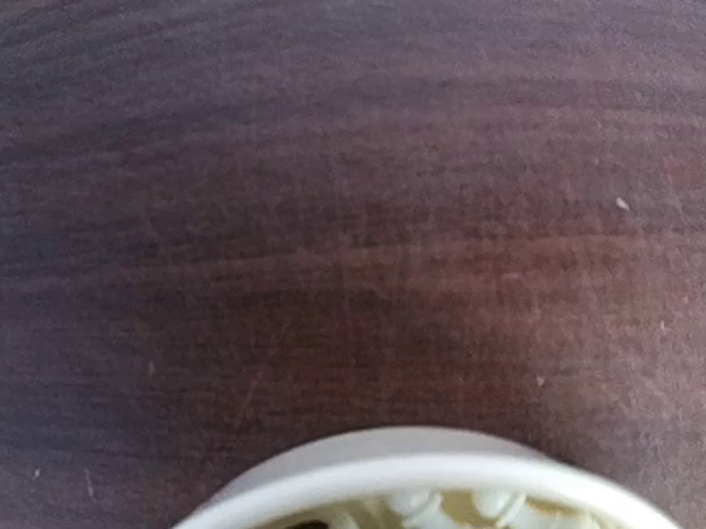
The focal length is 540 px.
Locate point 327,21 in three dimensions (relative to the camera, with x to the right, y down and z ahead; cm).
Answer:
(-0.5, -5.9, 12.2)

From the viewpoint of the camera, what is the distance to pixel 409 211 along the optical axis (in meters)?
0.114

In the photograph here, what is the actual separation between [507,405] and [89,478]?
0.307 ft

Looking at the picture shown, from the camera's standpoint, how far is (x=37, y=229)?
0.377ft

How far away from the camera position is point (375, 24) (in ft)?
0.399

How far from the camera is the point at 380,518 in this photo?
3.36 inches

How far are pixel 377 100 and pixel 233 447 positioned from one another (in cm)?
8.2

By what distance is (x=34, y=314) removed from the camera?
11.1 centimetres

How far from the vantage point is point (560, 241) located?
0.370 ft

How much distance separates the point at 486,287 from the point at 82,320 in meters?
0.089

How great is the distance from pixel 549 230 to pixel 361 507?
0.069m

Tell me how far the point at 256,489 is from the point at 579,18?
13.0cm

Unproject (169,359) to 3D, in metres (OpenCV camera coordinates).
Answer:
(-0.039, 0.020, 0.110)

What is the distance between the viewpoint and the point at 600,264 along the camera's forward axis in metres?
0.112

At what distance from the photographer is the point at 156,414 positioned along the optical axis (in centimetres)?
10.8

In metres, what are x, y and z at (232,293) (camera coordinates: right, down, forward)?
(-0.025, 0.006, 0.112)

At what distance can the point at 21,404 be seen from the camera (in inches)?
4.25

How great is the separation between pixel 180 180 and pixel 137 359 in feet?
0.134
